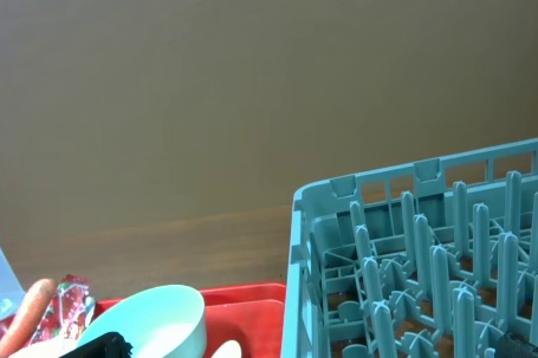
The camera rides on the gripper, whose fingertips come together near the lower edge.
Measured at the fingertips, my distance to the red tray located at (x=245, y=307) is 13.3 in.
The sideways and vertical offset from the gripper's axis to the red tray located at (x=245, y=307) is 2.9 in to the left and 7.8 in down.
